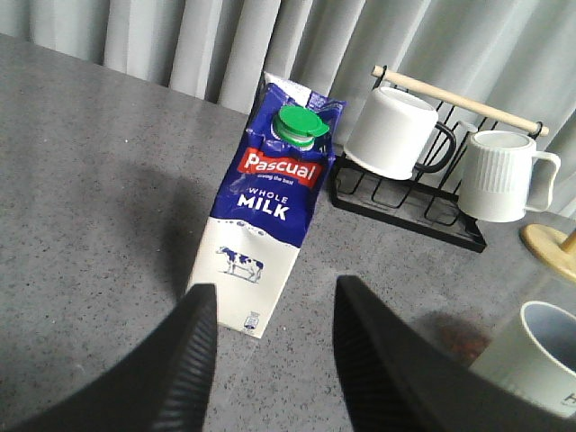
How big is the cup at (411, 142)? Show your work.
True size ≈ 12.6 cm
Endpoints: (359, 117), (448, 161)
Size in the image = √((448 - 359)² + (161 - 117)²) = 99 px
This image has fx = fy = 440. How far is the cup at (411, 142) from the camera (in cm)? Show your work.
Distance from the camera = focal length × true size / size in the image = 440 × 12.6 / 99 = 56.0 cm
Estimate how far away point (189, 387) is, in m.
0.081
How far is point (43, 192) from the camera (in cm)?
43.8
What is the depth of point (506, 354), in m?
0.372
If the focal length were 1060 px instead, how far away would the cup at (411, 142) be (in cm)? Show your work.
Distance from the camera = focal length × true size / size in the image = 1060 × 12.6 / 99 = 134.9 cm
